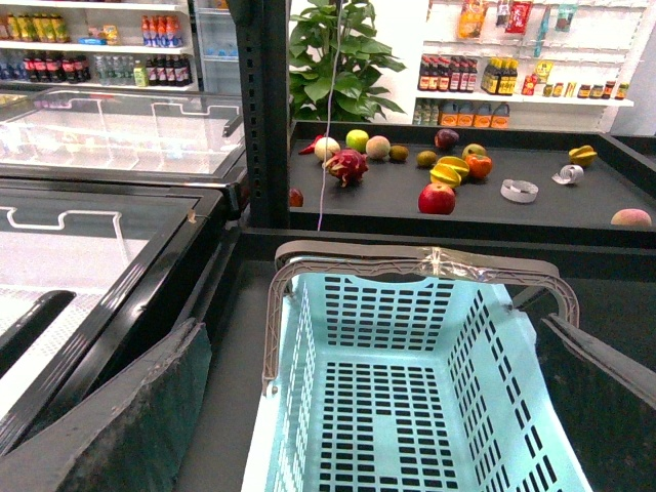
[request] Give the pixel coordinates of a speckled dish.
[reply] I can't see the speckled dish here.
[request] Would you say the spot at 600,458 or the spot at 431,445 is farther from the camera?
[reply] Of the spot at 600,458 and the spot at 431,445, the one sitting further away is the spot at 431,445.
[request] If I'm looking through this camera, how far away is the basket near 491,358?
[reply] Seen from the camera, the basket near 491,358 lies at a depth of 51 cm.
